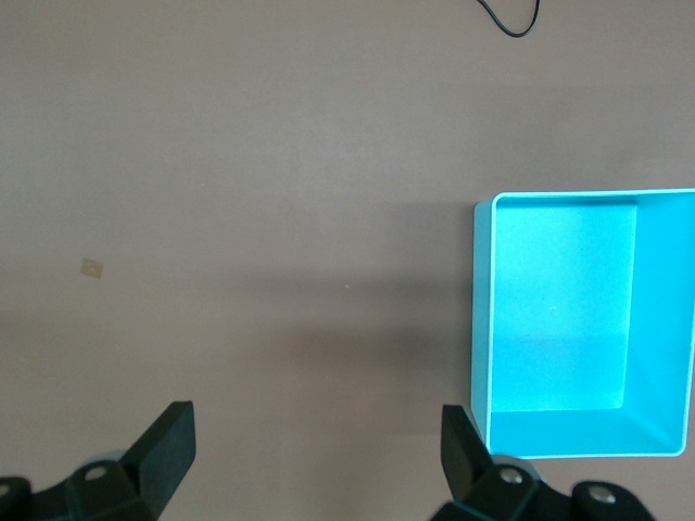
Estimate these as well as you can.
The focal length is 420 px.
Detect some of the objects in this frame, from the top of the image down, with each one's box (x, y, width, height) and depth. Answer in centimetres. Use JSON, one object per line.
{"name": "blue plastic bin", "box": [471, 189, 224, 269], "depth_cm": 58.2}
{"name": "small beige square", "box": [80, 258, 23, 21], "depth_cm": 57.8}

